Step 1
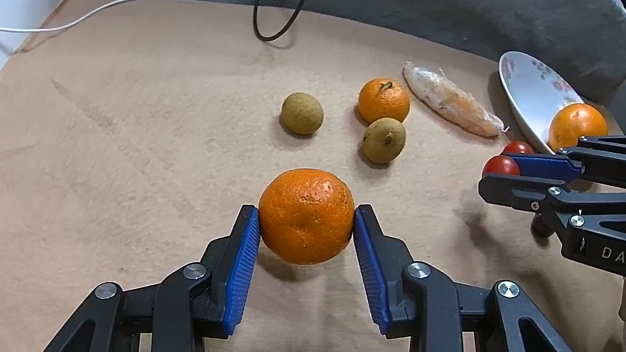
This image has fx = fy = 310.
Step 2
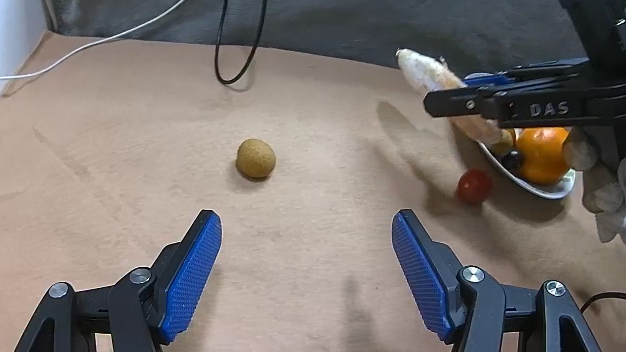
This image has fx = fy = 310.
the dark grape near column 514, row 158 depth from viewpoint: 9.4 inches
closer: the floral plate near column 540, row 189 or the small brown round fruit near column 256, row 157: the small brown round fruit
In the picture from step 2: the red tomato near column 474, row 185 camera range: 8.5 inches
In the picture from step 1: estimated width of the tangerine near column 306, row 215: 1.4 inches
